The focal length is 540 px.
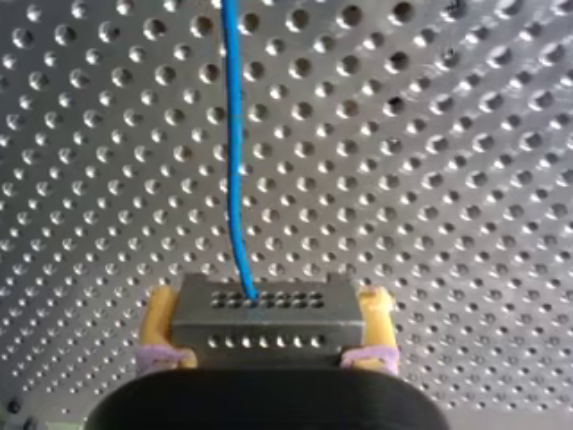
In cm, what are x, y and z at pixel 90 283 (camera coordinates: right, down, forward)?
(-12.2, 4.3, 33.0)

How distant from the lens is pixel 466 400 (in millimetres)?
373

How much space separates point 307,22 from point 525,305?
0.663 ft

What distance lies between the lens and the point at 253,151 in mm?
260

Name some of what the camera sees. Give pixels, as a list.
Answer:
- grey connector [265, 321]
- blue cable [233, 162]

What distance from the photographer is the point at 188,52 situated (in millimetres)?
234

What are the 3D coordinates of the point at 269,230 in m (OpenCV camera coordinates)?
(-0.009, 0.008, 0.291)

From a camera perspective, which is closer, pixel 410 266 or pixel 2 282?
pixel 410 266

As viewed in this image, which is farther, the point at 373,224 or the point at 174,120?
the point at 373,224

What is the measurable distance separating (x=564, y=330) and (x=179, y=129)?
24.7cm

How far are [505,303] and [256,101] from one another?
18.4 centimetres

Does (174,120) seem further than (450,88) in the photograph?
Yes

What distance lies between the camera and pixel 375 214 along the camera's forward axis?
27.8 cm

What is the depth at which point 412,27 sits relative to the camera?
0.22 metres

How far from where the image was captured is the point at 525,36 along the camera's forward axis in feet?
0.72

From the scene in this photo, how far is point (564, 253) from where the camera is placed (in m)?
0.29

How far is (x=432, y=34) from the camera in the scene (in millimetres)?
220

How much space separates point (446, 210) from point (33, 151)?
0.21 m
